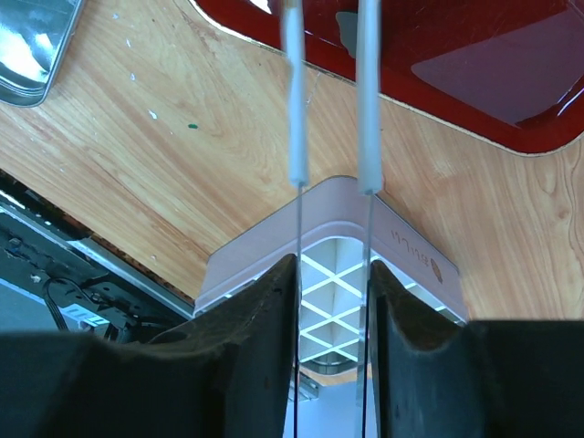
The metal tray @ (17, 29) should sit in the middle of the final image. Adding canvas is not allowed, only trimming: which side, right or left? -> right
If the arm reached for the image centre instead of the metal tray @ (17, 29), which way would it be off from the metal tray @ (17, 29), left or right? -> right
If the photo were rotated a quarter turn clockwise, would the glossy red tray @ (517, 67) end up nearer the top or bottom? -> bottom
